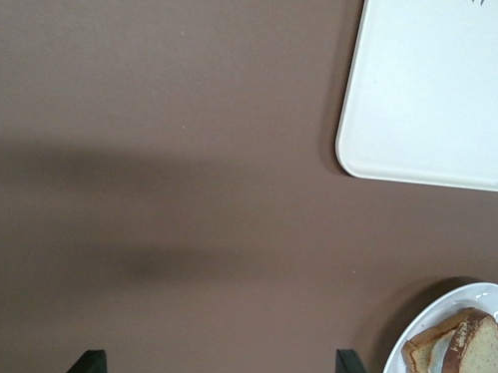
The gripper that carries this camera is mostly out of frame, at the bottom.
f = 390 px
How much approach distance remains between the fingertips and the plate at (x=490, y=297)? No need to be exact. 30 centimeters.
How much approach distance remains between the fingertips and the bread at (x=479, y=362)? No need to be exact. 27 centimeters.
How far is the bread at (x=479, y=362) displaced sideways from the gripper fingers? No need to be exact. 28 centimeters to the right.
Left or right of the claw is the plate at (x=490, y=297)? Right.
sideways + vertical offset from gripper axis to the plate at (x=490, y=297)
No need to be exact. 31 centimeters to the right; 7 centimeters down.
